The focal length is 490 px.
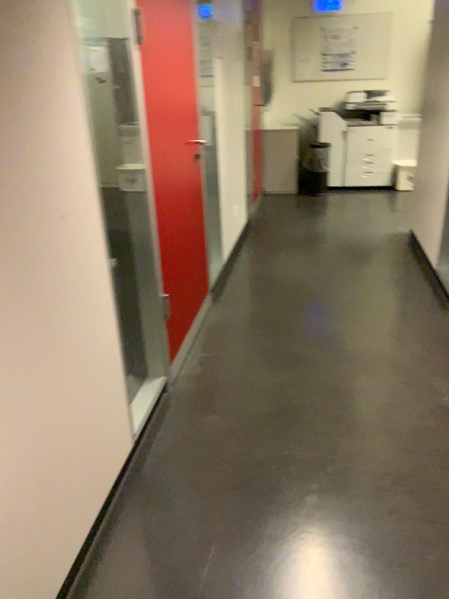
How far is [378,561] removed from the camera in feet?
4.98

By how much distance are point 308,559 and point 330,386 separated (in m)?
0.95

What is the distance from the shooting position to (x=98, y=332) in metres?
1.65

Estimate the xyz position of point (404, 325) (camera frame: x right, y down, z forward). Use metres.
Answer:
(1.06, 0.19, 2.89)

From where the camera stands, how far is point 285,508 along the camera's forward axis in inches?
67.4

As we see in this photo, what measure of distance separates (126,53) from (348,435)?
5.67 feet

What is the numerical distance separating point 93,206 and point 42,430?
73 centimetres

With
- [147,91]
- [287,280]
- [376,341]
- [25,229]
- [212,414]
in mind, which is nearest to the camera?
[25,229]

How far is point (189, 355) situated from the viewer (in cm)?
269

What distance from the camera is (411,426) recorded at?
2.07 m

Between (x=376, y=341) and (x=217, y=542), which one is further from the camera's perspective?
(x=376, y=341)

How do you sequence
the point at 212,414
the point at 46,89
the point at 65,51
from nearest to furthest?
the point at 46,89
the point at 65,51
the point at 212,414

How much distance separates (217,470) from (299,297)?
5.41 feet

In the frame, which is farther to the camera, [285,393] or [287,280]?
[287,280]

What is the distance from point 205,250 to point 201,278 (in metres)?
0.23

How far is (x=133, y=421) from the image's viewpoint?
6.91 ft

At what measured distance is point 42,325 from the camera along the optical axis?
127 centimetres

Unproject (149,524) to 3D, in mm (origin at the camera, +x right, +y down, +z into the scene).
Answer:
(-251, 787, 1683)

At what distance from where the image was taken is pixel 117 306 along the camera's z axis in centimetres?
224

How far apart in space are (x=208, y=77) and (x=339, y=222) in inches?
78.7

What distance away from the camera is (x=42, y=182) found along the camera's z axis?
1.25 meters

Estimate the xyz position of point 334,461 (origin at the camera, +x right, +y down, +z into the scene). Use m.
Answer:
(0.43, 0.65, 1.91)

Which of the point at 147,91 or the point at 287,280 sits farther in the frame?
the point at 287,280
